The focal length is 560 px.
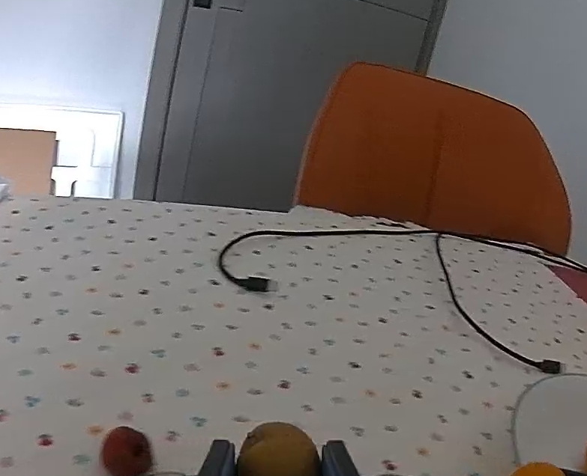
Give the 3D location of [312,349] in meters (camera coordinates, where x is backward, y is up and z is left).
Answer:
(-0.360, -0.073, -0.012)

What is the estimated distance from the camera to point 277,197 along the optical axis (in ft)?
6.16

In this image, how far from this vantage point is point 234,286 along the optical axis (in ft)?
1.35

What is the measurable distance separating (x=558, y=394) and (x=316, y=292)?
0.653 feet

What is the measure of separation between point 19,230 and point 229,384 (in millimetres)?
233

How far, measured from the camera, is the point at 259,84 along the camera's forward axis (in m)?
1.70

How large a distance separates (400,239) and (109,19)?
1.30 m

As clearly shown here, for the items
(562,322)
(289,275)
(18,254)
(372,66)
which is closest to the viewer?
(18,254)

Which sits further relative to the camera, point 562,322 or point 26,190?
point 26,190

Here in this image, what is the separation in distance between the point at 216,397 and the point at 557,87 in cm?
126.4

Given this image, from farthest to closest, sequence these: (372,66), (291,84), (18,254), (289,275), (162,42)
(291,84)
(162,42)
(372,66)
(289,275)
(18,254)

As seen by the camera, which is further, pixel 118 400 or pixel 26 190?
pixel 26 190

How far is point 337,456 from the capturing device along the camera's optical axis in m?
0.12

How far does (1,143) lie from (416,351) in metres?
1.51

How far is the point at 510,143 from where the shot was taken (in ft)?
2.81

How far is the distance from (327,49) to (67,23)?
2.610 feet

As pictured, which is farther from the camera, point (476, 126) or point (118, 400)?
point (476, 126)

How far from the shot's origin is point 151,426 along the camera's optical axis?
0.861 ft

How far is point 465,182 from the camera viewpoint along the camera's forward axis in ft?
2.80

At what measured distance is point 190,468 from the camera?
0.24 meters

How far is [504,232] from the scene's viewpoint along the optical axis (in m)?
0.86

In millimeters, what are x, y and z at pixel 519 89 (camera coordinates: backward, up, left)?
(-1375, 414, -600)

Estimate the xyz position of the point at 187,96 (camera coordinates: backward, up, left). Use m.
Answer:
(-1.654, 0.438, 0.318)
